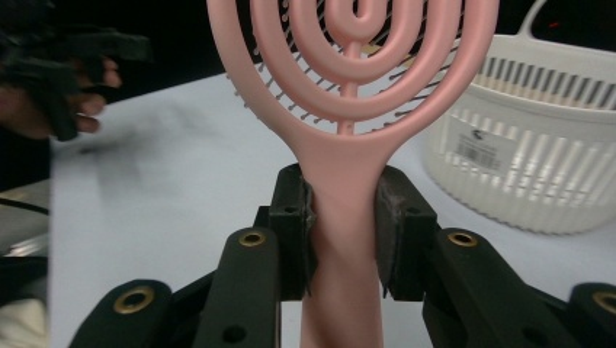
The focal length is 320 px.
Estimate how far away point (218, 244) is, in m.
0.245
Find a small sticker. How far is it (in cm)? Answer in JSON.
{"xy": [485, 148], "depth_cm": 21.0}
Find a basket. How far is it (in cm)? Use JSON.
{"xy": [520, 148], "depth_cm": 19.3}
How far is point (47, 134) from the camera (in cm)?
33.7
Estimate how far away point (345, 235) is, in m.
0.084
